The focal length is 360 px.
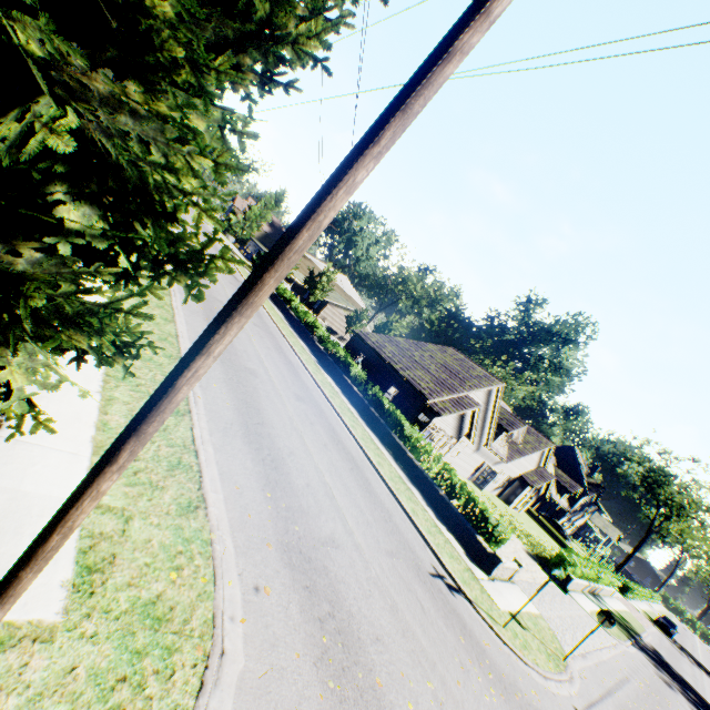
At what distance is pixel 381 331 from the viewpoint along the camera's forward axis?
184ft

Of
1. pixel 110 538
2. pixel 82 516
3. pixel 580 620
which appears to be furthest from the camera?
pixel 580 620

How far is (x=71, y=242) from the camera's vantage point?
12.8 feet

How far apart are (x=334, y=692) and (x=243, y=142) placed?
832 cm

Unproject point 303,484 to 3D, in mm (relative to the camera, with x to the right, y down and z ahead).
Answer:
(-1402, 3513, 9648)

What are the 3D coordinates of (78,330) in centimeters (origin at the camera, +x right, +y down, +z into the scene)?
(-251, -23, 322)

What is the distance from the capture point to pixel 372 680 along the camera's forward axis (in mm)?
5832

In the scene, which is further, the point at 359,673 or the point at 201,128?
the point at 359,673

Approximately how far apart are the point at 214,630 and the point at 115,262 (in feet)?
15.8

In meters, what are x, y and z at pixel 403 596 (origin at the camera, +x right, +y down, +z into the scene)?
(1.17, 5.84, 8.59)

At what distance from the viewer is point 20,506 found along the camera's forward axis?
4172 mm

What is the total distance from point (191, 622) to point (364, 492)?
27.2 ft

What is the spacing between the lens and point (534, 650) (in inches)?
440

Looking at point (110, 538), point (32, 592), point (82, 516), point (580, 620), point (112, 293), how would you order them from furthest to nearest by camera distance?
point (580, 620) → point (110, 538) → point (32, 592) → point (112, 293) → point (82, 516)

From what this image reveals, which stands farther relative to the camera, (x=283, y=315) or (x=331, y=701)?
(x=283, y=315)

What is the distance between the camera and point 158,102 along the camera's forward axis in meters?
3.31

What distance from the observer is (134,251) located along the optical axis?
14.0ft

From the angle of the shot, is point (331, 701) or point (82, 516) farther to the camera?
point (331, 701)

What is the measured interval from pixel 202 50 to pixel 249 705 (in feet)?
23.1

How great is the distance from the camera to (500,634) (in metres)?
10.5

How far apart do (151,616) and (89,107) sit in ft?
17.2

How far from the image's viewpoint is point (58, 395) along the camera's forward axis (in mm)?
5961

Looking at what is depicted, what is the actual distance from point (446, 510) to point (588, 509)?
54781 millimetres
